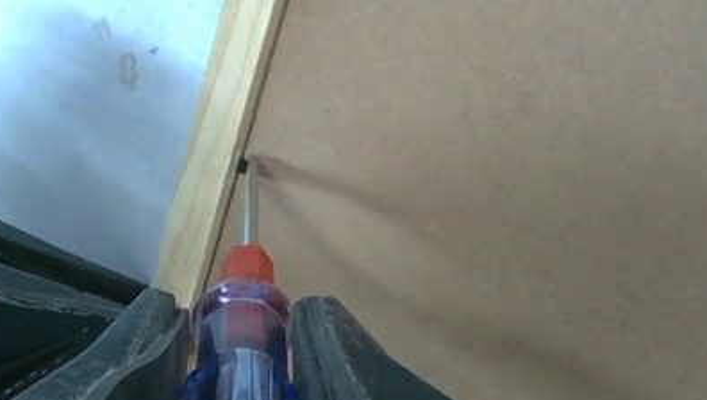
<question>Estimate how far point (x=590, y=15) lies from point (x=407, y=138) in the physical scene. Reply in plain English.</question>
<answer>Just about 5.5cm.</answer>
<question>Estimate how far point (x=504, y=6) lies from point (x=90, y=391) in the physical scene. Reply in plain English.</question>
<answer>Just about 15.6cm.</answer>
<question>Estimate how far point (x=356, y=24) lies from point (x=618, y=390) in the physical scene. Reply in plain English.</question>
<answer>Just about 12.1cm.</answer>
